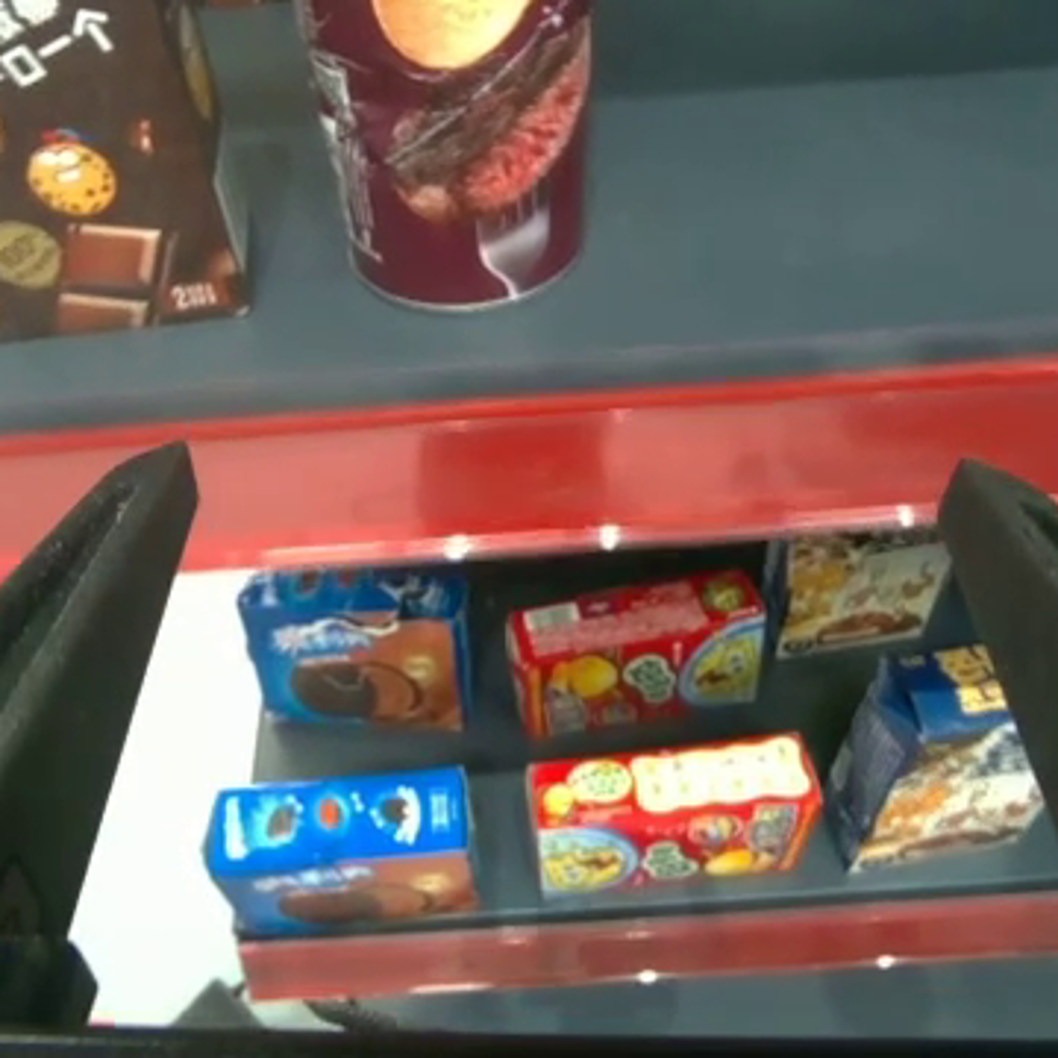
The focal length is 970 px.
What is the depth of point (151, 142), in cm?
22.1
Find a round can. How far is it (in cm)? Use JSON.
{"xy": [445, 177], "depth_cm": 23.0}
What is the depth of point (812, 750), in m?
0.622
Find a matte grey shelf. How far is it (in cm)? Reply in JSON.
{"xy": [877, 204], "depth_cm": 27.6}
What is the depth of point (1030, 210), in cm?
27.1
